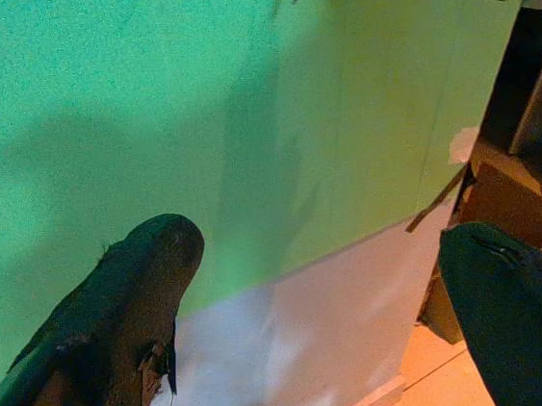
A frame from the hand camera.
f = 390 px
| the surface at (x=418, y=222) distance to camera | 48.5 cm |
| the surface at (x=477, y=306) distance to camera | 8.2 cm |
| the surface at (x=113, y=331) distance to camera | 6.1 cm |
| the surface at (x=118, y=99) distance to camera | 23.2 cm |
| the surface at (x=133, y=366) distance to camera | 6.7 cm |
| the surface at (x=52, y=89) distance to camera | 21.3 cm |
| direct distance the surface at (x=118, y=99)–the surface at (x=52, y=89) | 3.4 cm |
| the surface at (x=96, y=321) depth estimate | 6.0 cm |
